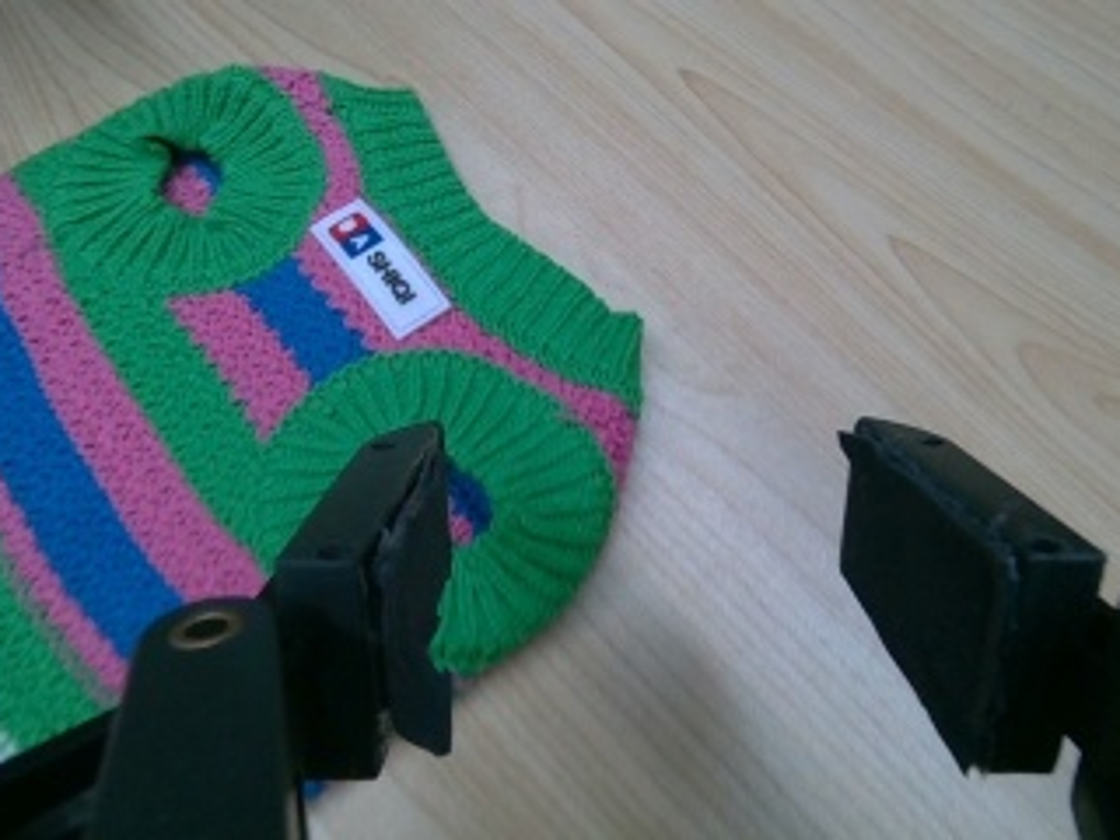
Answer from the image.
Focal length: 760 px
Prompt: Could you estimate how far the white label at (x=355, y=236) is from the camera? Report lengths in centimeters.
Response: About 17.6 cm.

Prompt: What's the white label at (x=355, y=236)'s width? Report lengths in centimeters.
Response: About 1.4 cm.

